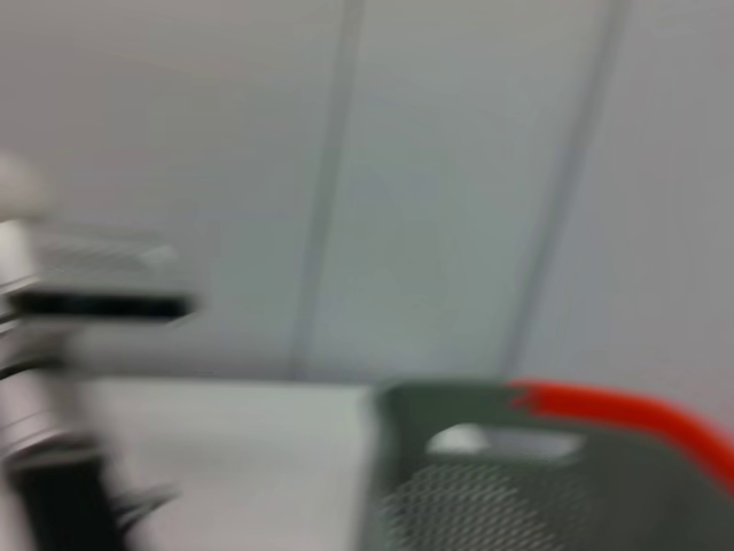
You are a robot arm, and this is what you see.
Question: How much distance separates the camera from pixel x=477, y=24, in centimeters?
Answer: 64.0 centimeters.

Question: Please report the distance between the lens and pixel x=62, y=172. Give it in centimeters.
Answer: 62.5 centimeters.

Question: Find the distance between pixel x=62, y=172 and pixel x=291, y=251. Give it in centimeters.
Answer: 22.1 centimeters.

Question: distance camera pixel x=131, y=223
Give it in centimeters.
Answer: 66.1 centimeters.

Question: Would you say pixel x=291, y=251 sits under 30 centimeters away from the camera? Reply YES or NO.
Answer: NO.

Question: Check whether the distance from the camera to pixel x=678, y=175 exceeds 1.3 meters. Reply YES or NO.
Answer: NO.

